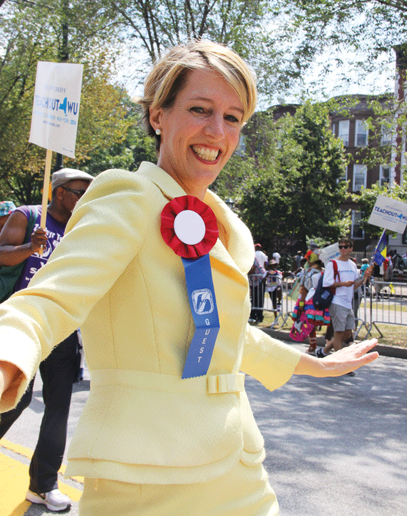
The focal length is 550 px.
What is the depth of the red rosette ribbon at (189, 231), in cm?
135.9
